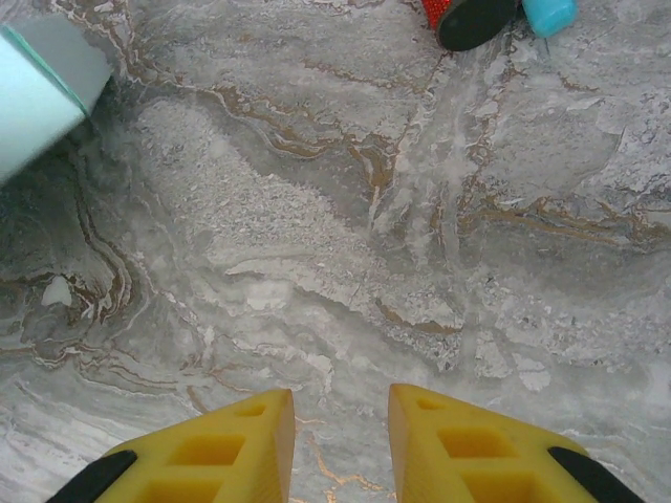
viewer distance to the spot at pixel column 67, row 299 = 9.3in
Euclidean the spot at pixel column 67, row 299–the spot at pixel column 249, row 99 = 6.2in
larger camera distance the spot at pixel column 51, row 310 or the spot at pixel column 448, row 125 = the spot at pixel column 51, row 310
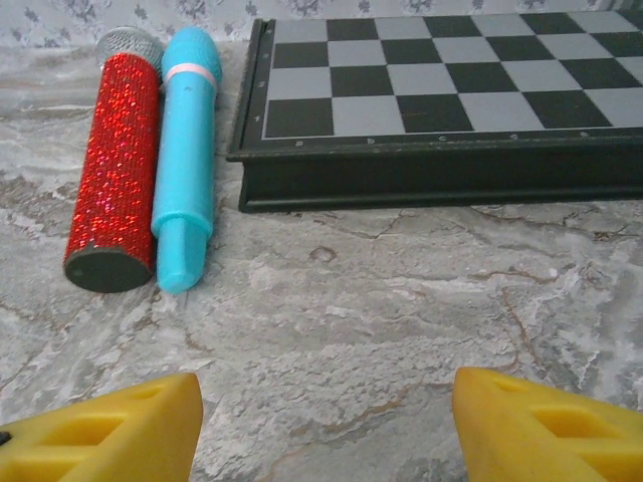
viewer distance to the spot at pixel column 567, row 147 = 8.3in
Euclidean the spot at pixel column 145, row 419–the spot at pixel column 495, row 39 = 13.1in
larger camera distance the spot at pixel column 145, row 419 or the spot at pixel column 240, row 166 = the spot at pixel column 240, row 166
